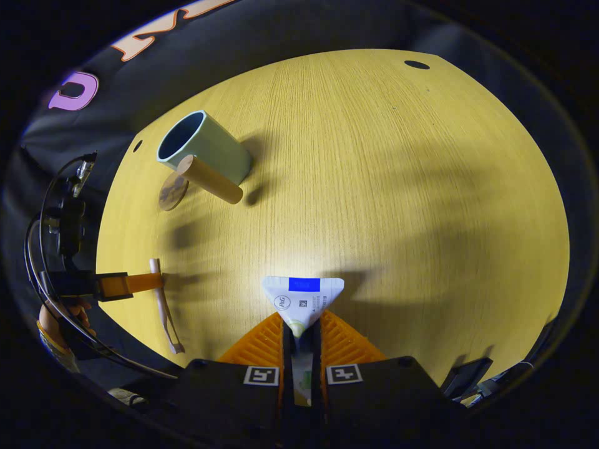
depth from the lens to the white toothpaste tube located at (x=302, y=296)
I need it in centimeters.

11.7 centimeters.

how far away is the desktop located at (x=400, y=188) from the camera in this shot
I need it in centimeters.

18.9 centimeters.

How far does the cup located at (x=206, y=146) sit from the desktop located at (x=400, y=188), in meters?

0.208 meters.

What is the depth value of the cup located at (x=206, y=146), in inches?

7.1 inches.

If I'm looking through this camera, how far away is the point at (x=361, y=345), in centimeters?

8.6 centimeters.

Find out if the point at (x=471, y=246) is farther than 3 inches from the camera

Yes.

